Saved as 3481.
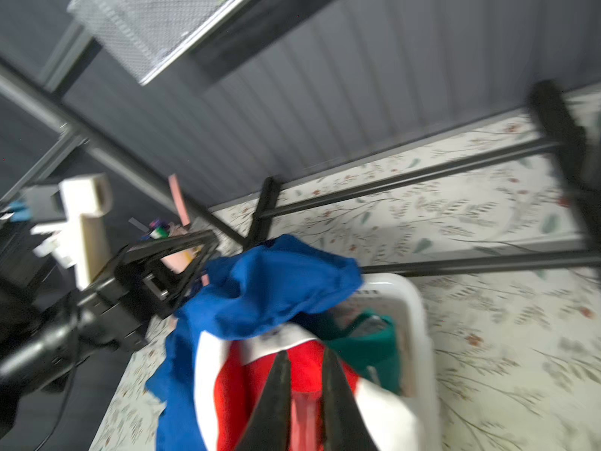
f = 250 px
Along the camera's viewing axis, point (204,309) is 234 millimeters out.
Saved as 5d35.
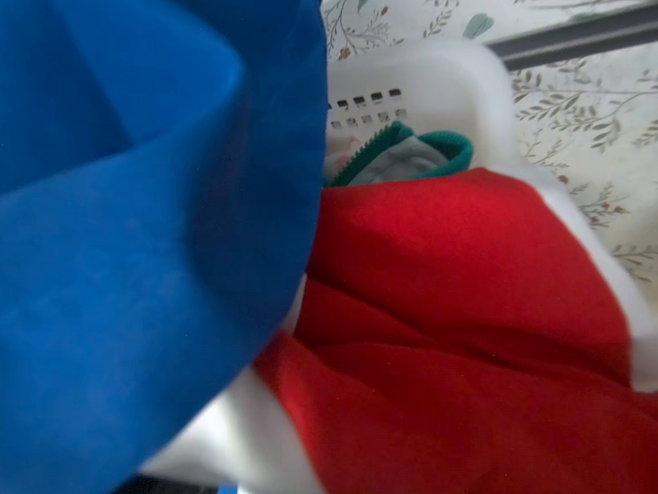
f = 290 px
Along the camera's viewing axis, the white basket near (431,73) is 137 millimeters out.
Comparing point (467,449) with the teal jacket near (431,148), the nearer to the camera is point (467,449).
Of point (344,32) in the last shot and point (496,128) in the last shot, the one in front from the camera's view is point (496,128) in the last shot.
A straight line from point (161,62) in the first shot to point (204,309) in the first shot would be 334 millimeters long.
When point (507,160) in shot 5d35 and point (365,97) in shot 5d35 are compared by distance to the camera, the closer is point (507,160) in shot 5d35.
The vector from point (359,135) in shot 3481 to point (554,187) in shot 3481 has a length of 337 millimeters.
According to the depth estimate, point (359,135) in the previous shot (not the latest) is 547 millimeters from the camera.
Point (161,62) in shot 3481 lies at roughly 365 millimeters from the camera.
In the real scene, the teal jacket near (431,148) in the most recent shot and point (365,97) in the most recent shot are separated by 49 millimeters, point to point.
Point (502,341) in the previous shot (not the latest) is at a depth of 278 millimeters.
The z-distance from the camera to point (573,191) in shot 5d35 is 190 millimeters.
